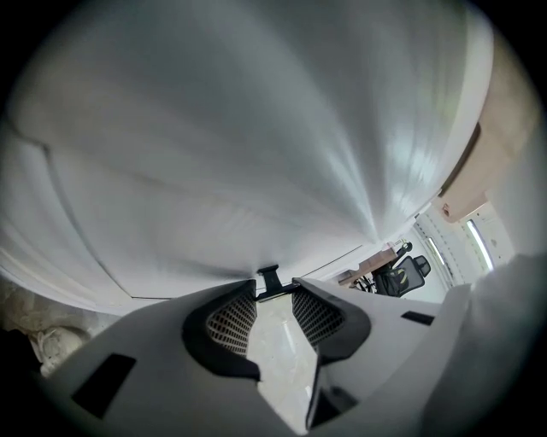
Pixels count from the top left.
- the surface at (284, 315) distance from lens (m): 0.662
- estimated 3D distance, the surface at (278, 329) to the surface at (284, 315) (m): 0.097
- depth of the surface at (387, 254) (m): 1.091
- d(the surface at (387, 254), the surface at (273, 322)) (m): 1.331
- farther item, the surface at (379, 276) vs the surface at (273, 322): surface at (379, 276)
